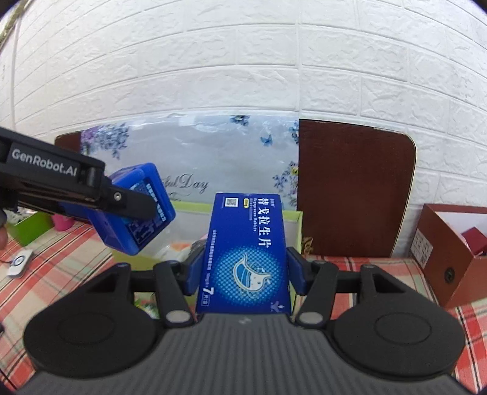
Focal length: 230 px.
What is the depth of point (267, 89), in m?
0.337
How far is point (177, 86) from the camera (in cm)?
36.0
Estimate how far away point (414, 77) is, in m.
0.264
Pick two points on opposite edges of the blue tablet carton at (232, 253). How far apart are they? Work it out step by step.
Actual size ≈ 4.8 cm
Edge pixels: (204, 253), (285, 254)
Size in the image = √((285 − 204)² + (254 − 253)²) = 81 px
